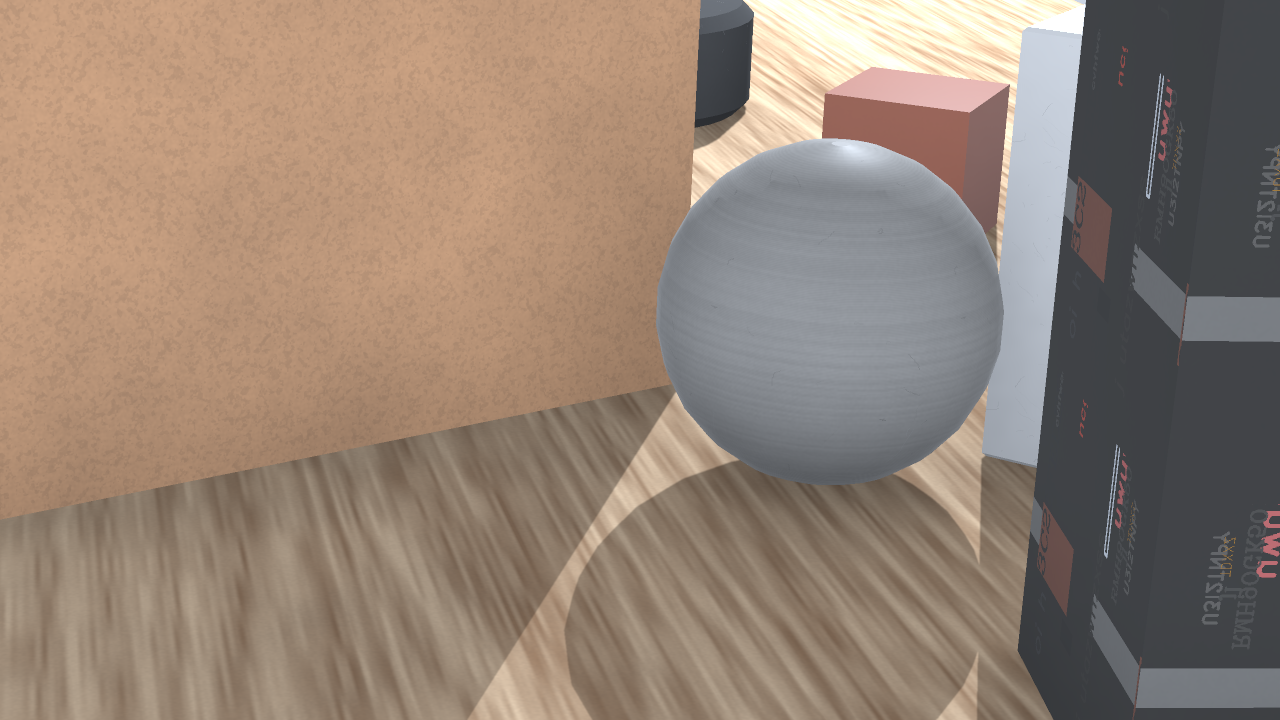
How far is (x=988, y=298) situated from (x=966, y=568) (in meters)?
0.051

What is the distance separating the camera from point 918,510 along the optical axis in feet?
1.418

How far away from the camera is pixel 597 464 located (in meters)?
0.448

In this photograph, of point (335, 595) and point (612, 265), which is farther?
point (612, 265)

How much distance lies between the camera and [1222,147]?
0.285 metres

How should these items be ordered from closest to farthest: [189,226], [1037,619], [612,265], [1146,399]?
1. [1146,399]
2. [1037,619]
3. [189,226]
4. [612,265]

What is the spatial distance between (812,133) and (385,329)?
29.7 cm

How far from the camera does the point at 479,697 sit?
35.4 cm

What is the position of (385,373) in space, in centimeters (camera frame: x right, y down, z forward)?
(-5.1, 0.3, 45.0)

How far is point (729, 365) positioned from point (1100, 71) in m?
0.105

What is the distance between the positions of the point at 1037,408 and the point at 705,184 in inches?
8.65

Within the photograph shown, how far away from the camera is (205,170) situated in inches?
16.30

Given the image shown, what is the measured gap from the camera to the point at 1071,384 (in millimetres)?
345

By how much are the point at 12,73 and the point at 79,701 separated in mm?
111

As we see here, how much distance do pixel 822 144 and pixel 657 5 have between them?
56mm

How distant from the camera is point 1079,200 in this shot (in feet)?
1.121

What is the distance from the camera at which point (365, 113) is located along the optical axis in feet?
1.409

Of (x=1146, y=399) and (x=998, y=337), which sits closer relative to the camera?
(x=1146, y=399)

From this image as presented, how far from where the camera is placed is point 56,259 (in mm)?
403

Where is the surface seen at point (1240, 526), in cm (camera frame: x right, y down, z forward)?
(8.1, 2.2, 30.4)

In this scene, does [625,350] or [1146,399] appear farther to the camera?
[625,350]

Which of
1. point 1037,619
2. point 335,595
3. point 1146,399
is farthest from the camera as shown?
point 335,595

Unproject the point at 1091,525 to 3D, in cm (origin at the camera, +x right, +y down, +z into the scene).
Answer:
(6.7, 2.4, 33.4)
